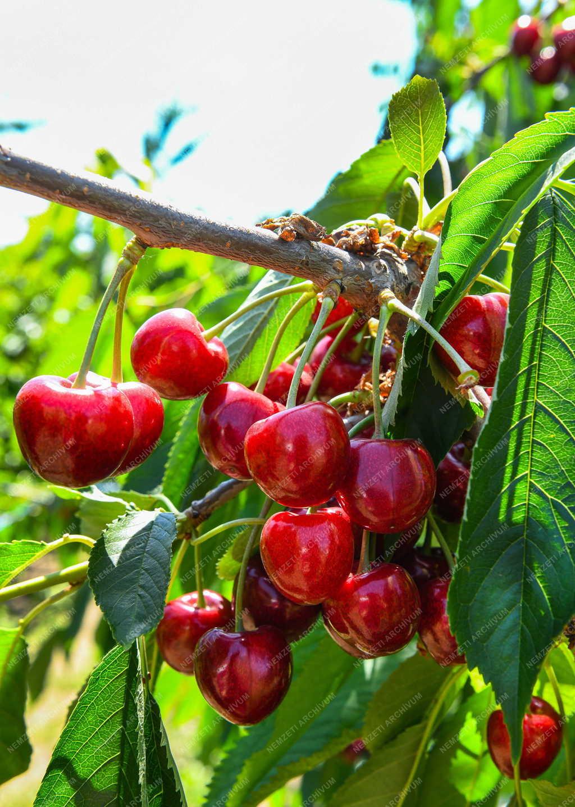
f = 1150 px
the surface at (47, 397) depth from viewpoint: 9.6 inches
the red cherry at (72, 430) depth from viewpoint: 9.5 inches
the green cherry stem at (114, 283) depth from viewpoint: 9.5 inches
